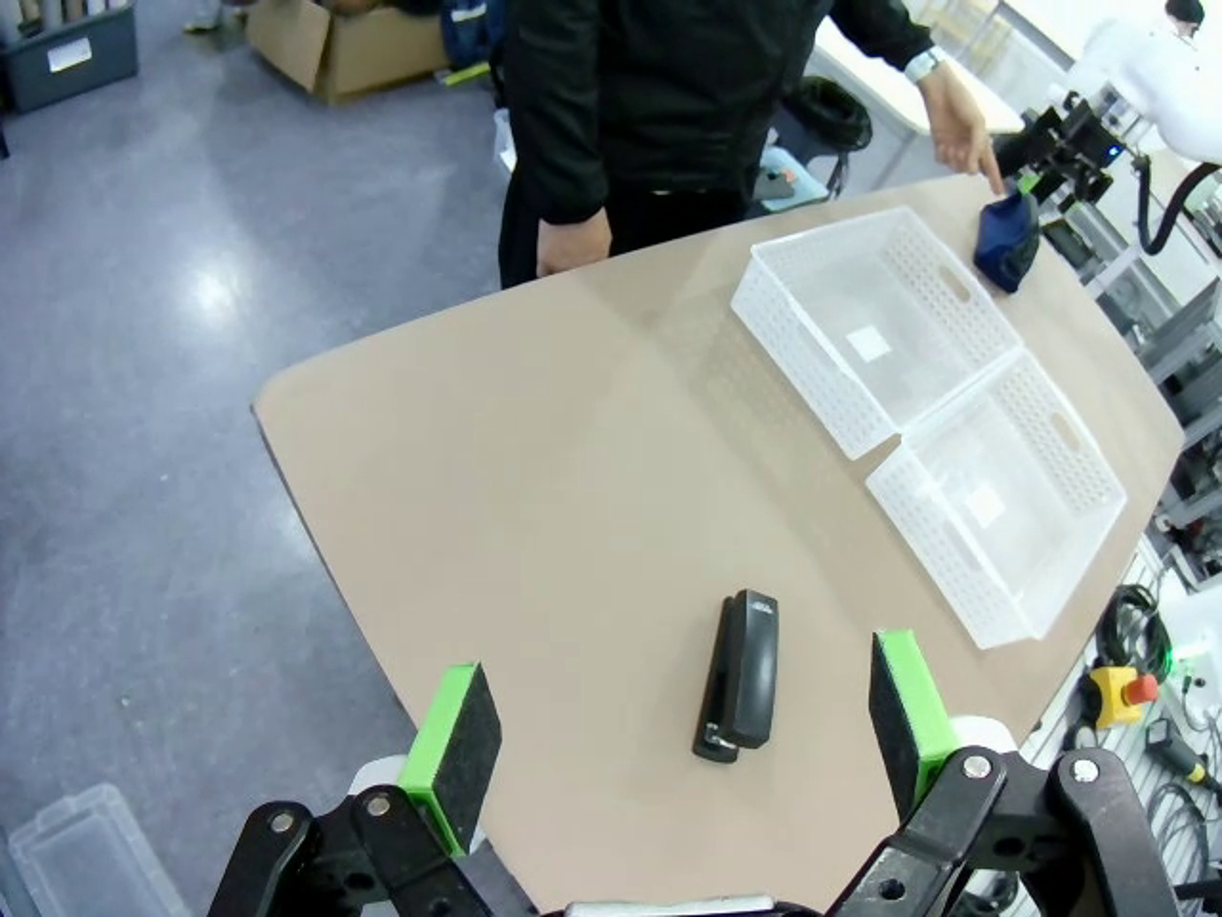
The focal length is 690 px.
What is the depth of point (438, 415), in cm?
50.8
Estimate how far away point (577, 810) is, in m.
0.408
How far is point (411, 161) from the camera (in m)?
1.878
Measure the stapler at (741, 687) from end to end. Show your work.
True size ~ 12.0 cm
Edge pixels: (727, 762), (760, 595)
Size in pixels = sqrt((760 - 727)**2 + (762 - 595)**2) = 170 px
